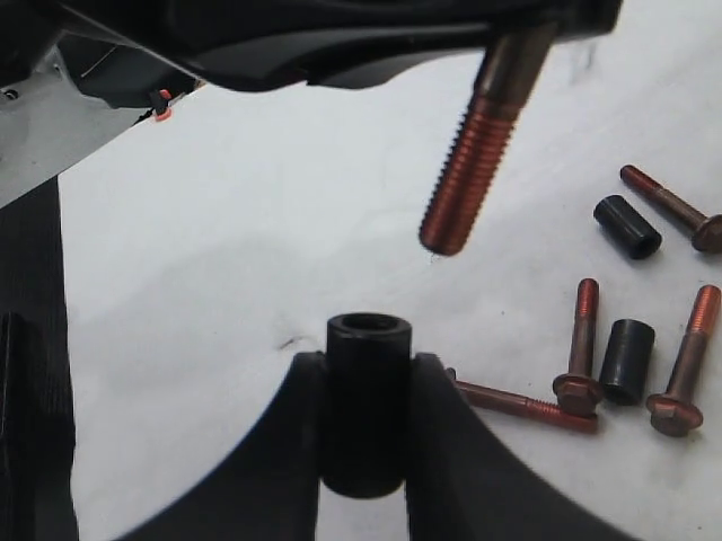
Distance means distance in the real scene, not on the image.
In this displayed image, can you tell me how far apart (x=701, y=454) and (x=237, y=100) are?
0.481 meters

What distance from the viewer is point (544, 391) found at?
0.258 meters

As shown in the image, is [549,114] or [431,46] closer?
[431,46]

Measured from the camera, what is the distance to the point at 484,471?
0.075 meters

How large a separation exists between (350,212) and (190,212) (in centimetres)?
15.1

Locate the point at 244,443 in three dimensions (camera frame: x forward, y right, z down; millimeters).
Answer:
(82, -18, 29)

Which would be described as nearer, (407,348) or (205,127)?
(407,348)

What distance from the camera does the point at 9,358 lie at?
1.286ft

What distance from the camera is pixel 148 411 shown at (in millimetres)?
334

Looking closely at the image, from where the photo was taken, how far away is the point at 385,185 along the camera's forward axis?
1.285ft

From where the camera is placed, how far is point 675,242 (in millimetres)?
285

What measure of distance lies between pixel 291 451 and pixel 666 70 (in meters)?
0.386

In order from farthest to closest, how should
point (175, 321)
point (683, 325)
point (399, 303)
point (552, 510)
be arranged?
1. point (175, 321)
2. point (399, 303)
3. point (683, 325)
4. point (552, 510)

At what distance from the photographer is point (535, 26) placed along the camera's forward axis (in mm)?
88

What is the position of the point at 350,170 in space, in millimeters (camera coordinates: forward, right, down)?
(418, -13, -57)

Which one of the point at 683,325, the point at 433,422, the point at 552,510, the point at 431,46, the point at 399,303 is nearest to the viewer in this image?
the point at 552,510

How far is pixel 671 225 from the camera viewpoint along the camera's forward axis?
291 mm

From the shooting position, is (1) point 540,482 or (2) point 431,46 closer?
(1) point 540,482

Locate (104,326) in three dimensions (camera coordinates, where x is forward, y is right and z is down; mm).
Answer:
(400, -188, 57)

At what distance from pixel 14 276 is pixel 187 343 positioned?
230 millimetres

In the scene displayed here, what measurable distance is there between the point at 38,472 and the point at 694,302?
0.370 metres

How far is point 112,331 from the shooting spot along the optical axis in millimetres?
393
